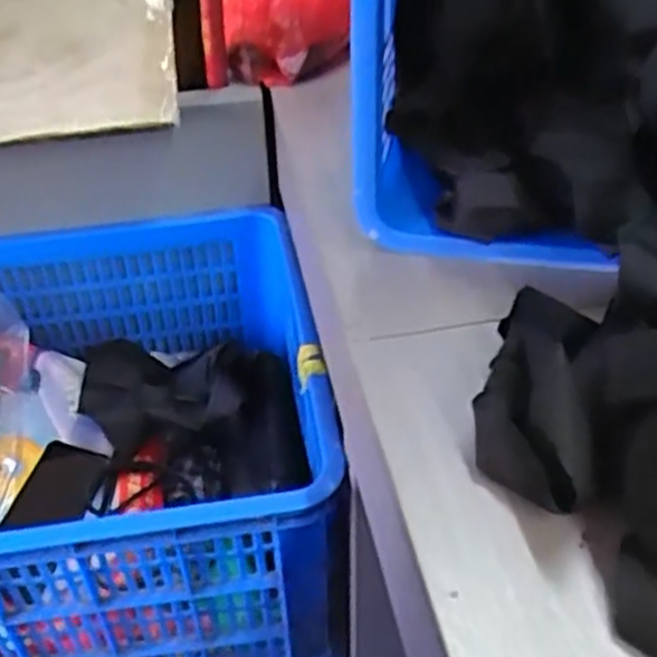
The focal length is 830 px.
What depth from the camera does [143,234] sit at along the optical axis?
0.913 metres

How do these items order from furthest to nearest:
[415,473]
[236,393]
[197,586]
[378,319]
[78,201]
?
[78,201], [236,393], [197,586], [378,319], [415,473]

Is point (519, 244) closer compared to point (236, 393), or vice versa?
point (519, 244)

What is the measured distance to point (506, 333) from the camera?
53.5cm

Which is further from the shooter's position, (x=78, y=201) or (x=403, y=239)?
(x=78, y=201)

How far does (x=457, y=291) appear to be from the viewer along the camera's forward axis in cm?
62.5

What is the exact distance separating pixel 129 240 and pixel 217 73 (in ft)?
0.692

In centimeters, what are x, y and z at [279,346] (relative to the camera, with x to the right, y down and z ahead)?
(-6.0, 2.2, 101.1)

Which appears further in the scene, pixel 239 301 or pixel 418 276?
pixel 239 301

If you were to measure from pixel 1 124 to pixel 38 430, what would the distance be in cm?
33.4

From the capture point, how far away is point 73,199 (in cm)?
98.4

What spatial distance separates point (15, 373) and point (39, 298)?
9.0 cm

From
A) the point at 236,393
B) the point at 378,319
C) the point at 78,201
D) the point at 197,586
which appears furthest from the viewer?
the point at 78,201

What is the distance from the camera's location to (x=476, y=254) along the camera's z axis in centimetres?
64.3

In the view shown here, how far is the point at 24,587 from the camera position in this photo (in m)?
0.687

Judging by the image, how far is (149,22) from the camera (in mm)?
957

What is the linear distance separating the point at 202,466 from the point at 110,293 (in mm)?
228

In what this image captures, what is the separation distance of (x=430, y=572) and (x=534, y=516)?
0.068 m

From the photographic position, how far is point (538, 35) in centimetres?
60.5

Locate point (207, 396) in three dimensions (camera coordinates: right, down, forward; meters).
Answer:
(-0.133, 0.073, 0.907)

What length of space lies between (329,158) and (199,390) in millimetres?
301

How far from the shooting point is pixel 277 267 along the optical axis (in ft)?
3.133

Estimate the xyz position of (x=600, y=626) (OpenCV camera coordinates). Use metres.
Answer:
(0.135, 0.148, 0.432)
